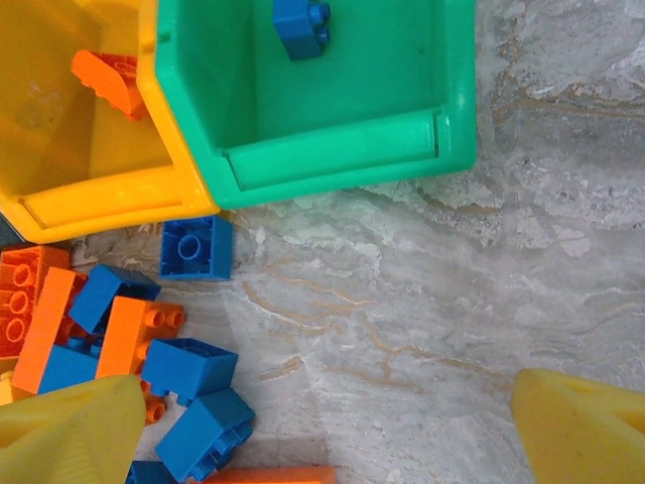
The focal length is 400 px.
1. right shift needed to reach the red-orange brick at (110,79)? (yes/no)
no
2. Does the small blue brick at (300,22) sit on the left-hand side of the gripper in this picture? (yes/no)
yes
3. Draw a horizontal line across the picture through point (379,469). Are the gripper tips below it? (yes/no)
no
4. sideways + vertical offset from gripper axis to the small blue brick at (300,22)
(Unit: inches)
0.5 left, then 3.5 up
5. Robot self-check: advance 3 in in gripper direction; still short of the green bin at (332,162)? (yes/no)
yes
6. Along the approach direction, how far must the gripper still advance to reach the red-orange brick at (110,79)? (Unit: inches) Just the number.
6.9
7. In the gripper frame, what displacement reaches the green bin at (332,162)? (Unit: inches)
0.1 right, then 1.2 up, then 4.0 forward
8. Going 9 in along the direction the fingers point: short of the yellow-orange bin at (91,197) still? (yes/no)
no
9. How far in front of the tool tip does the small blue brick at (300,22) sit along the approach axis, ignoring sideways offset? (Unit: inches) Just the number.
6.4
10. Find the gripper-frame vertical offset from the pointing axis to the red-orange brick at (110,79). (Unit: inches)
2.4 up
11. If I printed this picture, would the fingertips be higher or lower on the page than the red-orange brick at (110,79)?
lower
